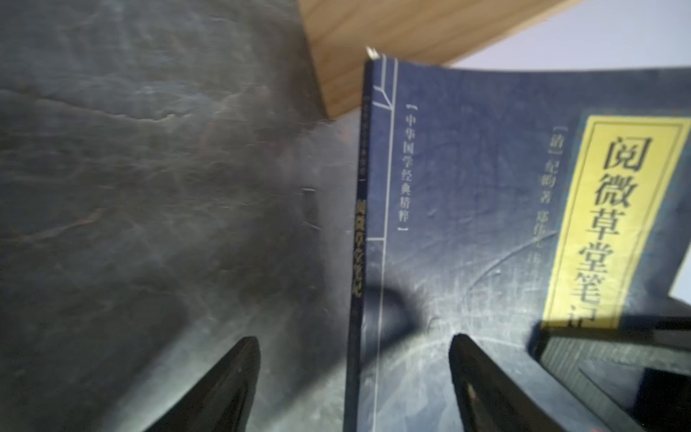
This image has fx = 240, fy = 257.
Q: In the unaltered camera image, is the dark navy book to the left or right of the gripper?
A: right
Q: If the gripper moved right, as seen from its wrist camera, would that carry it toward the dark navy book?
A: yes
